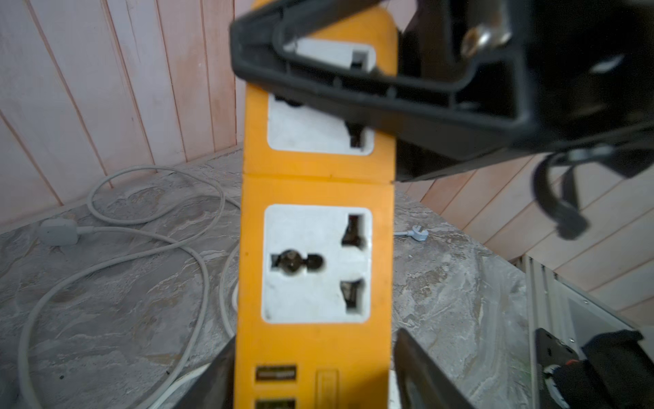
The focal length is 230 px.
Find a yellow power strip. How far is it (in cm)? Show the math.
Position in the image: (312, 354)
Endpoints: (240, 246), (392, 252)
Size in the image = sqrt((392 - 240)^2 + (252 - 246)^2) = 152 px
Physical size: about 4.8 cm
Depth = focal length * physical size / size in the image = 230 * 4.8 / 152 = 7.3 cm
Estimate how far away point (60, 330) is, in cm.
25.2
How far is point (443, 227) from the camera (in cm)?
56.6
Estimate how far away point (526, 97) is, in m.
0.050
